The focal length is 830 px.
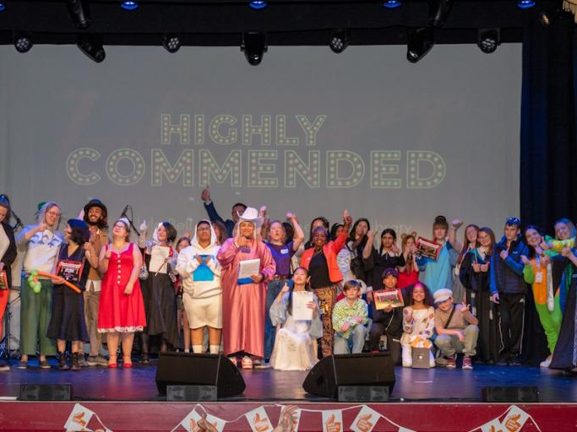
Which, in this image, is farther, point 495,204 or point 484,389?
point 495,204

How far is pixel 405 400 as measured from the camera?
5.34m

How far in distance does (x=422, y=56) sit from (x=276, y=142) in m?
2.01

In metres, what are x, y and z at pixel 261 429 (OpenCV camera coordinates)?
(-0.17, 1.34, 5.23)

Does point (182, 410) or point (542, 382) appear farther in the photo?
point (542, 382)

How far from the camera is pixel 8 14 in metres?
9.25

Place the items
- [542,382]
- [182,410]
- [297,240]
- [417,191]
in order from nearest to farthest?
[182,410], [542,382], [297,240], [417,191]

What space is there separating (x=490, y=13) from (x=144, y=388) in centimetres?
575

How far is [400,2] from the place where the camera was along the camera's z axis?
29.3ft

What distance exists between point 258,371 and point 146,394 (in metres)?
1.92

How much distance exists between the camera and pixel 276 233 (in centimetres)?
854

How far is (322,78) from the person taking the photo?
1024cm

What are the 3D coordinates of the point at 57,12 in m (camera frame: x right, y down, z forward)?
(-2.56, -2.27, 9.24)

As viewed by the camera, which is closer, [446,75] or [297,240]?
[297,240]

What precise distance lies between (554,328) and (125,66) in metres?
5.86

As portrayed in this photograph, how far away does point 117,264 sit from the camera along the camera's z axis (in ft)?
25.3

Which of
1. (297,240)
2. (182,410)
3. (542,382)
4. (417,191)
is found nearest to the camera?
(182,410)

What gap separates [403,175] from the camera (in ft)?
33.3

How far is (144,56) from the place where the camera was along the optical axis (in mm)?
10275

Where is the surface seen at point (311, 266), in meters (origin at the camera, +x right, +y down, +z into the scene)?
(0.23, 0.51, 8.49)

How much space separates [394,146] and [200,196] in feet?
7.97

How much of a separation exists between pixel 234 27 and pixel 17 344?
14.2 feet

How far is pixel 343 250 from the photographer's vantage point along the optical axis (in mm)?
9040
